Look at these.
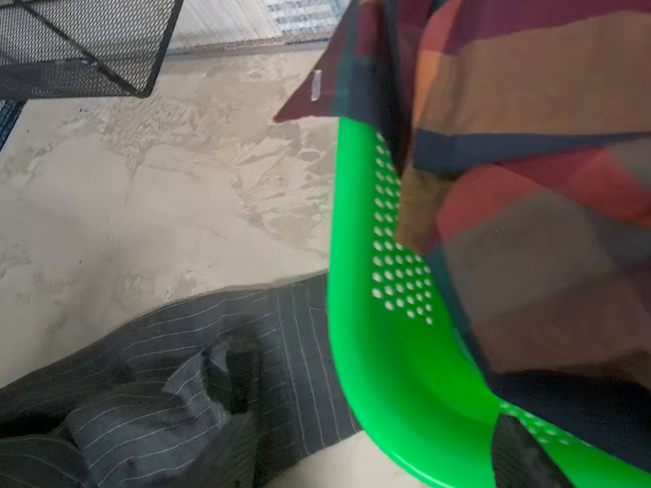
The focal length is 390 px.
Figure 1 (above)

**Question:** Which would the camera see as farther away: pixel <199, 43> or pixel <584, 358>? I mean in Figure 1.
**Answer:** Pixel <199, 43>

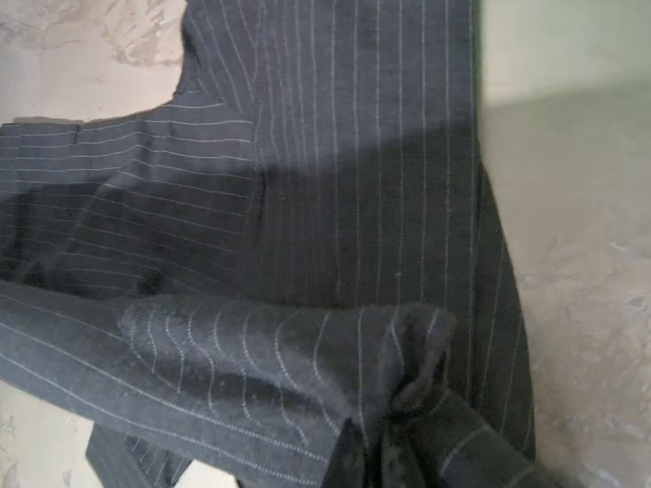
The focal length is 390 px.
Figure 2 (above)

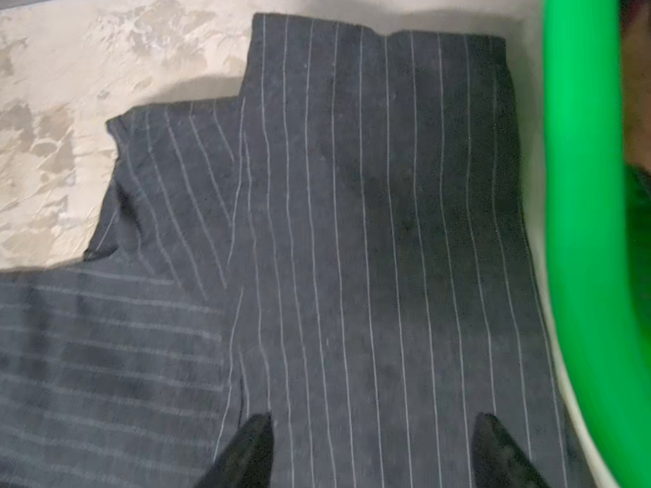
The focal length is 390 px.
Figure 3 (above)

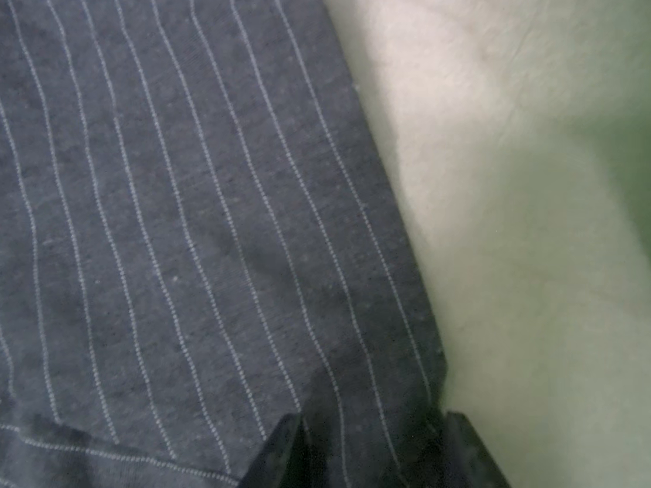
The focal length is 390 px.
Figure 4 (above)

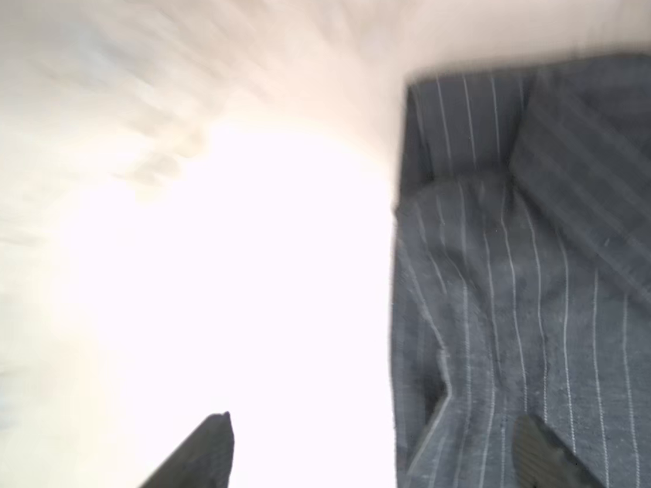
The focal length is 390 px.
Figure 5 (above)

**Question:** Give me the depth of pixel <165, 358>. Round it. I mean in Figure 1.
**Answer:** About 33cm

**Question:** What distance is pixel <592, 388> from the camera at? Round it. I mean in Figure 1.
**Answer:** About 12cm

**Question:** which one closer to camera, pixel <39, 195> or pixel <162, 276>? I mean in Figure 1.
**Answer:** Pixel <162, 276>

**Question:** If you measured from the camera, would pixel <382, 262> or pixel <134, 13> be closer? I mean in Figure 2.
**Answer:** Pixel <382, 262>

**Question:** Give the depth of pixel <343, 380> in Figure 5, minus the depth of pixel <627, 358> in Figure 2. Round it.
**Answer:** 8cm

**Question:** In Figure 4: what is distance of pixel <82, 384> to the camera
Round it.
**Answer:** About 11cm

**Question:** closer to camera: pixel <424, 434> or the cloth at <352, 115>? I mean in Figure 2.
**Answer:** Pixel <424, 434>

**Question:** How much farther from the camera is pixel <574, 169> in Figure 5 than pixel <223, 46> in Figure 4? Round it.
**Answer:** 4cm

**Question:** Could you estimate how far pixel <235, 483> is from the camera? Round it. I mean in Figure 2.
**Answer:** About 28cm

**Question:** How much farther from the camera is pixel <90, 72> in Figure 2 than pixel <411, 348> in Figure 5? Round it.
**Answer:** 21cm

